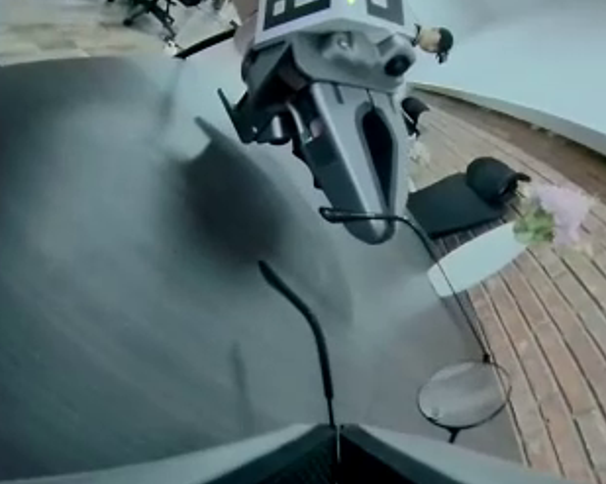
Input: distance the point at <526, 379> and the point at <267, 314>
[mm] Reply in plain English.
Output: I'd say 707 mm.
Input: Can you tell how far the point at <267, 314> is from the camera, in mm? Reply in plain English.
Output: It's about 164 mm away.
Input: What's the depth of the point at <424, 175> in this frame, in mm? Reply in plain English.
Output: I'd say 1738 mm.
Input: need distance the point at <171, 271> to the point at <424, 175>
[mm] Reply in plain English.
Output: The distance is about 1851 mm.
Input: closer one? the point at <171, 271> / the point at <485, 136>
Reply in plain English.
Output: I'd say the point at <171, 271>.
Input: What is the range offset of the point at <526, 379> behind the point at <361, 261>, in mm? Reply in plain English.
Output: Around 210 mm deeper.
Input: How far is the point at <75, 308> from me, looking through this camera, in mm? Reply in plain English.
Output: It's roughly 93 mm from the lens.
